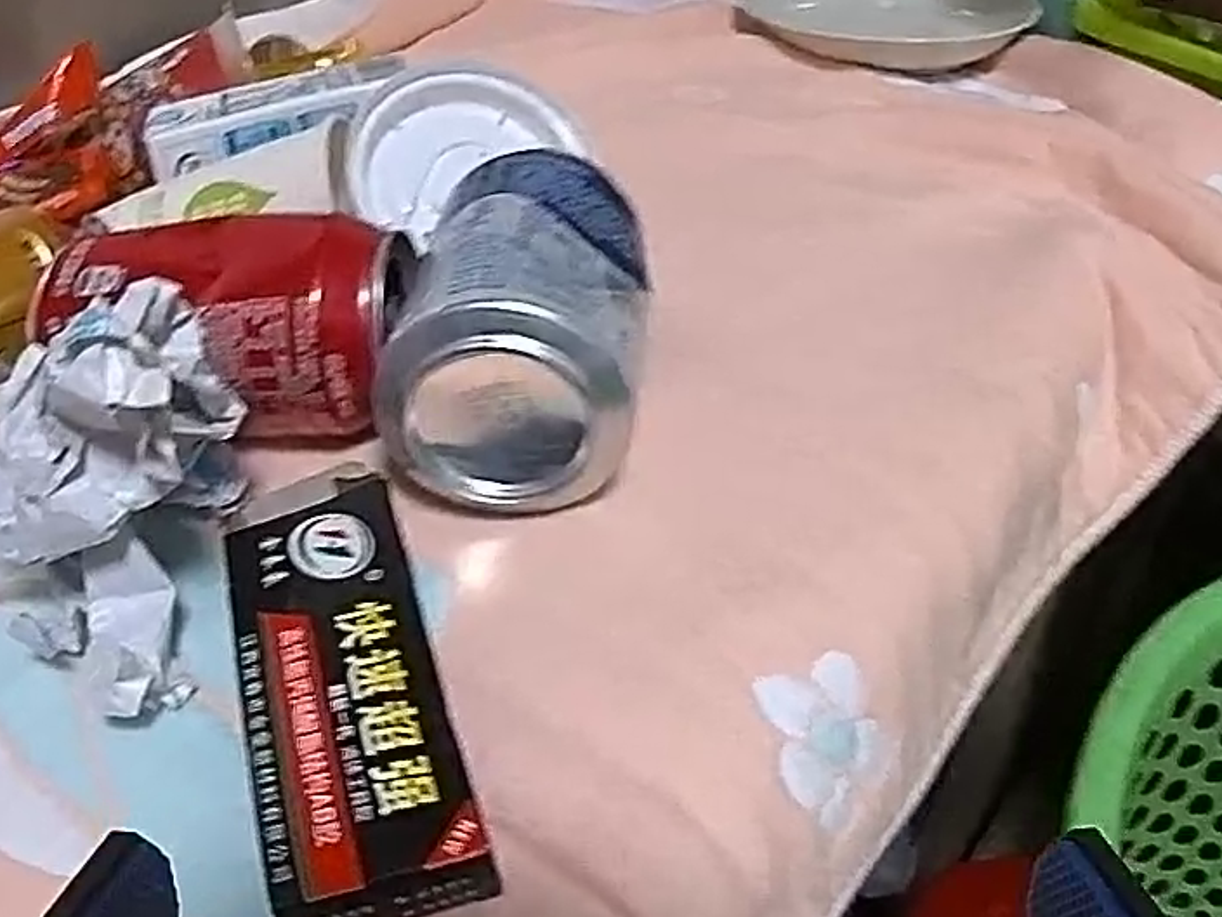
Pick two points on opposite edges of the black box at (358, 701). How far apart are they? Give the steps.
Real size ≈ 4.3 cm
Endpoints: (244, 735), (439, 678)
Size in pixels = √((439 − 244)² + (735 − 678)²) = 203 px
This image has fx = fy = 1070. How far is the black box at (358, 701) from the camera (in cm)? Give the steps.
Distance from the camera = focal length × real size ÷ size in pixels = 1070 × 4.3 ÷ 203 = 22.7 cm
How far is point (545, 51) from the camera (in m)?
0.541
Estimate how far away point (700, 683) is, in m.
0.240
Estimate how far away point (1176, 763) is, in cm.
32.3
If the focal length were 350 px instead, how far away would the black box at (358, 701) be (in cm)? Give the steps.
Distance from the camera = focal length × real size ÷ size in pixels = 350 × 4.3 ÷ 203 = 7.4 cm
